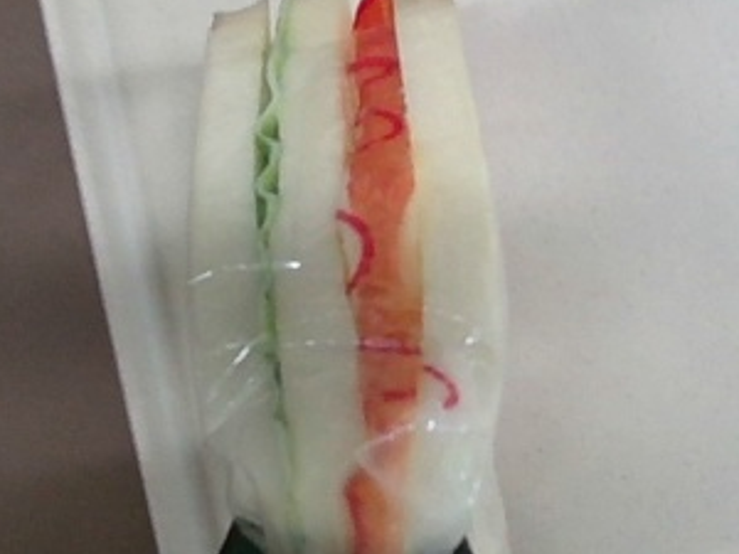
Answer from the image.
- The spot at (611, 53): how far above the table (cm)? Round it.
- 0 centimeters
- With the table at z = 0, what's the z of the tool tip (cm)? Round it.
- 8 centimeters
